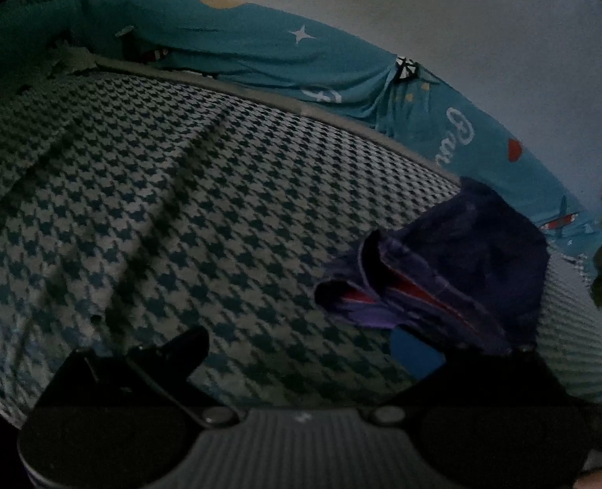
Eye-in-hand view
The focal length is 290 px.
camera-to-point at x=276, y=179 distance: 32.0 cm
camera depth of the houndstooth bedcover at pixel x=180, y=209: 23.7 cm
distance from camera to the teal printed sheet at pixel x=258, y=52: 42.8 cm
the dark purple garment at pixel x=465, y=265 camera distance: 30.6 cm
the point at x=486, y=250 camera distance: 33.2 cm
